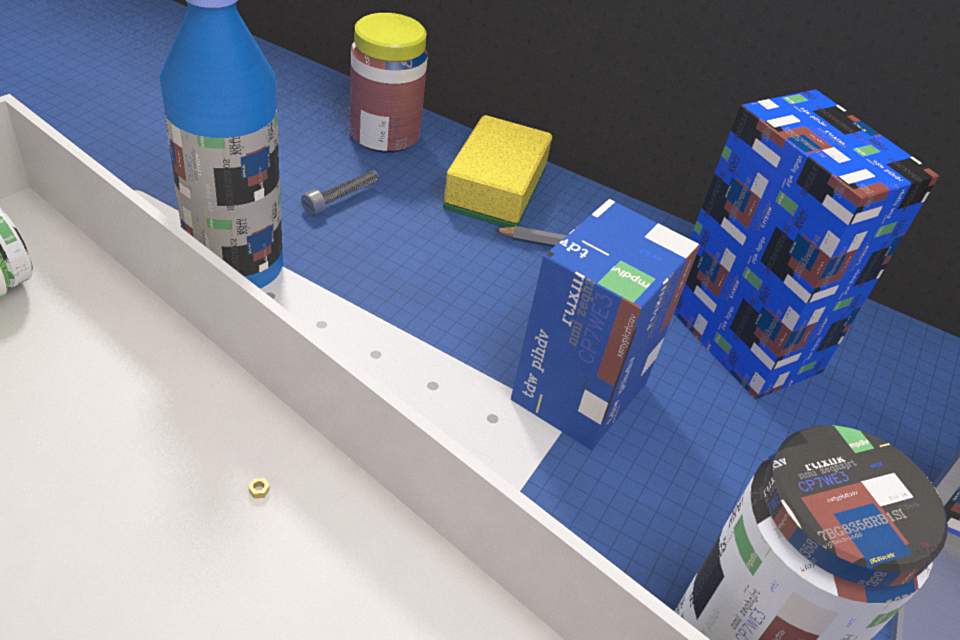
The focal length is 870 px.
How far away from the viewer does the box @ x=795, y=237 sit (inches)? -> About 20.1 inches.
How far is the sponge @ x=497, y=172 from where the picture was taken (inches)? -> Maybe 26.3 inches.
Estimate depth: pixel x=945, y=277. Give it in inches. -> That's 28.9 inches.
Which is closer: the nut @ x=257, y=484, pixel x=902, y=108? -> I'd say the nut @ x=257, y=484.
